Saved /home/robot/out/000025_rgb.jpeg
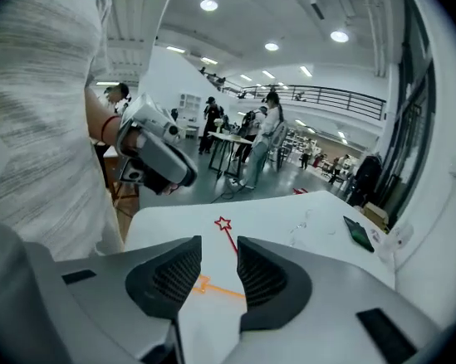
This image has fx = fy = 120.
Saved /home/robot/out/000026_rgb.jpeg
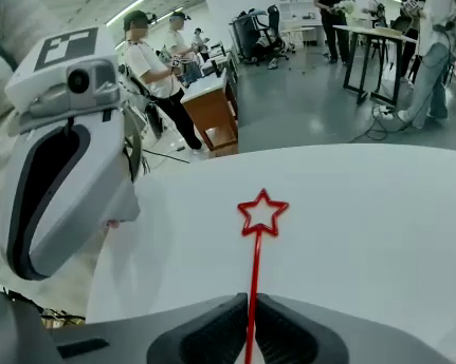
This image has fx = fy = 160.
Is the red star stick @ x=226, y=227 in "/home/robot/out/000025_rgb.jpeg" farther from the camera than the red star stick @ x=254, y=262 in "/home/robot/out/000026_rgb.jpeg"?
yes
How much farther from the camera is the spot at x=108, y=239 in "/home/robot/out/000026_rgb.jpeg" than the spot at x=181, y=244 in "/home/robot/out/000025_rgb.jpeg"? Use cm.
11 centimeters
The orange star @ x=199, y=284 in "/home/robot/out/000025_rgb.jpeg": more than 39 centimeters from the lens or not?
no
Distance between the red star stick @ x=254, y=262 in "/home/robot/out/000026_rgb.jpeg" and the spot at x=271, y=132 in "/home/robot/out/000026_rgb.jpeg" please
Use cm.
162 centimeters
